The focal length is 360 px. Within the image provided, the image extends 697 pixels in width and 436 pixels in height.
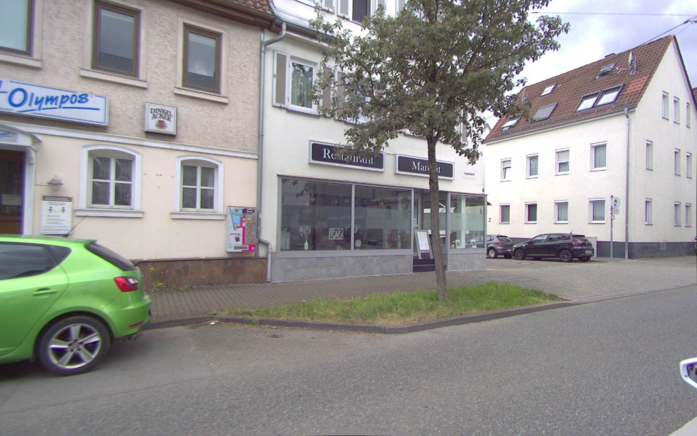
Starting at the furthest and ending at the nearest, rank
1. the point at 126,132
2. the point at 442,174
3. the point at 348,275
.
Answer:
the point at 442,174, the point at 348,275, the point at 126,132

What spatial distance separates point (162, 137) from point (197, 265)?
279 centimetres

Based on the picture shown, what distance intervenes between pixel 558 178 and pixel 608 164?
9.08ft

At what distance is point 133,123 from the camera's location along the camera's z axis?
7.54m

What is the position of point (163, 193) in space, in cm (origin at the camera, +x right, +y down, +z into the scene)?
(-411, -58, 783)

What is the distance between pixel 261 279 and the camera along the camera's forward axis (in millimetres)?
8691

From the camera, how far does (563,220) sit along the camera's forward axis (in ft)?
70.7

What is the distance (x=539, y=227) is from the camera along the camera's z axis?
22770 mm

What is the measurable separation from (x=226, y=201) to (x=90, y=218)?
8.72 feet

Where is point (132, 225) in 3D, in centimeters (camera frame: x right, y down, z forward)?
(-461, 9, 754)

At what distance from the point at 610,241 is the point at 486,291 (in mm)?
15913

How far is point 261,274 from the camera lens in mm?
8783

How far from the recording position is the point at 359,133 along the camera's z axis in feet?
21.5

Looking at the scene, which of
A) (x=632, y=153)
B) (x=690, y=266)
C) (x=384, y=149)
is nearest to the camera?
(x=384, y=149)

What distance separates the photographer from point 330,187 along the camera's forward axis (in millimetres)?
15209

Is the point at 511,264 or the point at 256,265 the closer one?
the point at 256,265

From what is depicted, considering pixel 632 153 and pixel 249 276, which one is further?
pixel 632 153

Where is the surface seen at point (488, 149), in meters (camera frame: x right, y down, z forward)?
(10.10, -5.06, 26.33)

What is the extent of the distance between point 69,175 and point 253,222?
363 cm

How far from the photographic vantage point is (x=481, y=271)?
11.4 m

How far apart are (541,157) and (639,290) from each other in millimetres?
15416

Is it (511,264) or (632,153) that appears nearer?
(511,264)

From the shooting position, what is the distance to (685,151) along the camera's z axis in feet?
73.8
